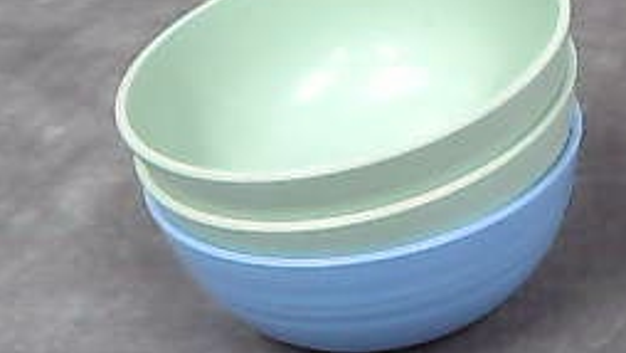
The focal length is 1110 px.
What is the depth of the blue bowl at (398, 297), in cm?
31.6
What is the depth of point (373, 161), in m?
0.27
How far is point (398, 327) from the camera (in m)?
0.31
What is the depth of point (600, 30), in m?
0.51
